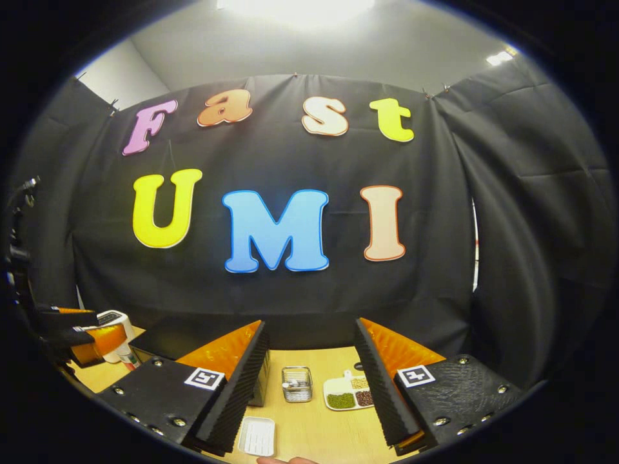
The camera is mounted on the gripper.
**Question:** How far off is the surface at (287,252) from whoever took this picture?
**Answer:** around 66.3 cm

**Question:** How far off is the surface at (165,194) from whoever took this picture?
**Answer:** around 62.7 cm

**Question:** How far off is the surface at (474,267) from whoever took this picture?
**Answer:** around 60.2 cm

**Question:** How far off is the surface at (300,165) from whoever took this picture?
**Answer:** around 66.4 cm

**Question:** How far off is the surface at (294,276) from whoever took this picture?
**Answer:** around 65.3 cm

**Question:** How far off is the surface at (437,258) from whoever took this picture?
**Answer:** around 65.5 cm

